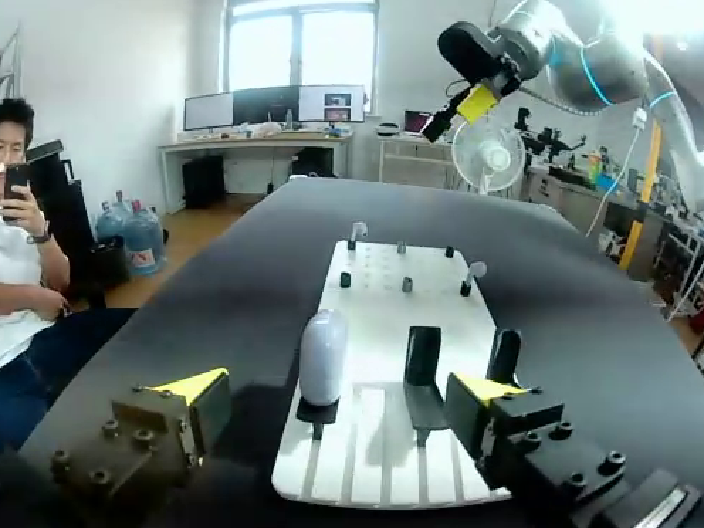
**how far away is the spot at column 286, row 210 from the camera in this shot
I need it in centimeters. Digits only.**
49.9

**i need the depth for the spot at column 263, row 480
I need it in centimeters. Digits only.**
12.6

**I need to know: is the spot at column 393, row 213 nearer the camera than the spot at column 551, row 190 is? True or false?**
True

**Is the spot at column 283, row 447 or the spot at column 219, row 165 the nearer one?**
spot at column 283, row 447

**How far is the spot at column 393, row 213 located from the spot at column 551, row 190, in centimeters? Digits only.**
133.0

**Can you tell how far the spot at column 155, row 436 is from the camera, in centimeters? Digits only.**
5.9

